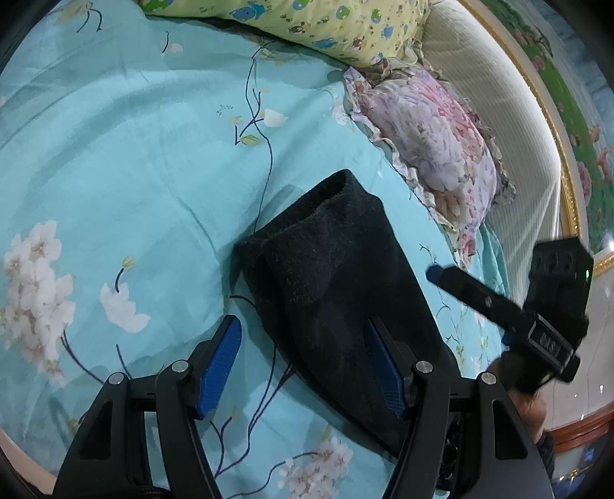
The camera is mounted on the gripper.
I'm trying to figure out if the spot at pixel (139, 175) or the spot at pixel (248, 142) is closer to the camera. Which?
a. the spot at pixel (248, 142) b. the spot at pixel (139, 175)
b
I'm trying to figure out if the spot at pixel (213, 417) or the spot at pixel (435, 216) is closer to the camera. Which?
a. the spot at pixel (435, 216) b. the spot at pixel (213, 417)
b
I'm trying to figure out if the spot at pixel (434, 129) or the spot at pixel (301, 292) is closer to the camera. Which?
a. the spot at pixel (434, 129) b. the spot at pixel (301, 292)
b
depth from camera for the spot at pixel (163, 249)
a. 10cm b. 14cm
a
